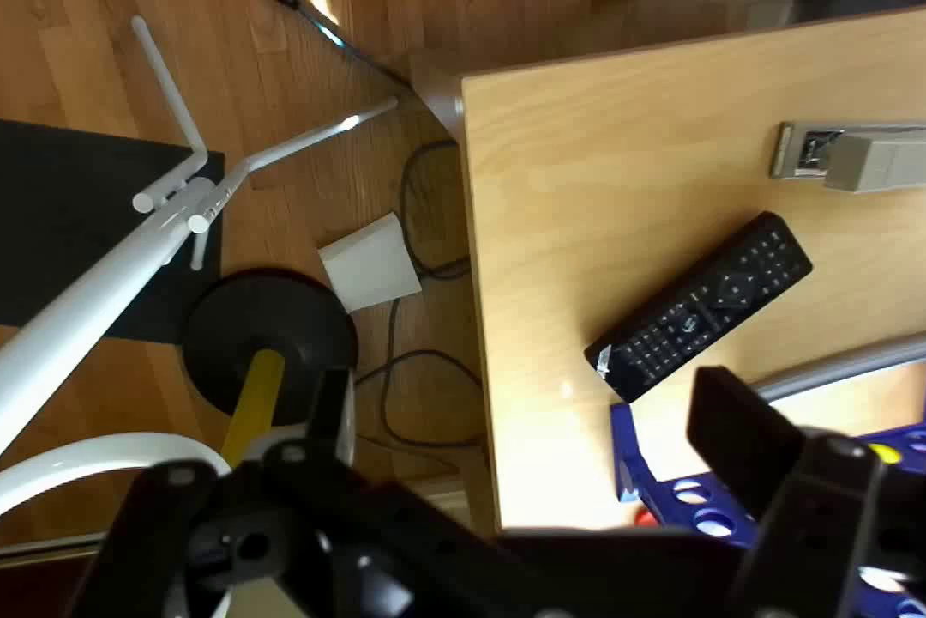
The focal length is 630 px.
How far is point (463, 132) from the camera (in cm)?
42.0
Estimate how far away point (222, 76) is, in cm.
113.8
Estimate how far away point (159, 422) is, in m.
1.421
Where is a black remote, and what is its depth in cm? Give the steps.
Pixel: (757, 264)
Opposite edges: (602, 377), (793, 237)
Size in pixels = √((793 - 602)² + (377 - 237)²) = 237 px
Real size ≈ 16.4 cm
Depth = focal length × real size / size in pixels = 630 × 16.4 / 237 = 43.6 cm
